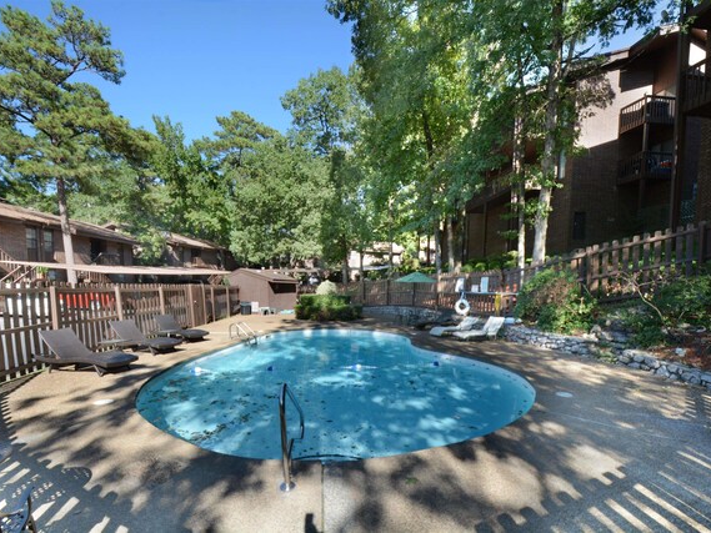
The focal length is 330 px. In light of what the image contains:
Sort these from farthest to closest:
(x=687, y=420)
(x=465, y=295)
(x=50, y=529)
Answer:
(x=465, y=295) > (x=687, y=420) > (x=50, y=529)

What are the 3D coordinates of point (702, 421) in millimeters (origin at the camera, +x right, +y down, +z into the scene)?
(4712, 2109, 4747)

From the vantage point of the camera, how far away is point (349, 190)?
25.0 m

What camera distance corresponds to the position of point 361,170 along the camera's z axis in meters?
23.4

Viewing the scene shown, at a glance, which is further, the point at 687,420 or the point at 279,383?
the point at 279,383

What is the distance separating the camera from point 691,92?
407 inches

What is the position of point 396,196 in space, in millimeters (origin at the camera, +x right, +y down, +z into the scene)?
(2589, -4487, 21468)

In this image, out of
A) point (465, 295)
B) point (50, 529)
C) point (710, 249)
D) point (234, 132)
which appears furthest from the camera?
point (234, 132)

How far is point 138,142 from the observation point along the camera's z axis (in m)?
19.2

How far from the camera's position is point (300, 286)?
3111cm

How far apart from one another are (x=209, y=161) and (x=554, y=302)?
33.0 m

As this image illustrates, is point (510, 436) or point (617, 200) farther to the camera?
point (617, 200)

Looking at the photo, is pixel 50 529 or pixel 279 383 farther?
pixel 279 383

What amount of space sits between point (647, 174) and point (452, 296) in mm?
10552

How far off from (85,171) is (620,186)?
93.7ft

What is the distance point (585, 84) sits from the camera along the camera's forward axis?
1726 centimetres

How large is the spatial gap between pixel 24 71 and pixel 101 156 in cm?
501

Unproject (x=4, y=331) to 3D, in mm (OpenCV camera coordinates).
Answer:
(-6928, 1280, 6245)

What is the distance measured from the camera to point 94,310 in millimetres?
8837

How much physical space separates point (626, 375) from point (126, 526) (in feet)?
27.9

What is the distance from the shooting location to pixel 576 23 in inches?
442

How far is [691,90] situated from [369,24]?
13269 millimetres

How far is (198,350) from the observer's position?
31.8 feet
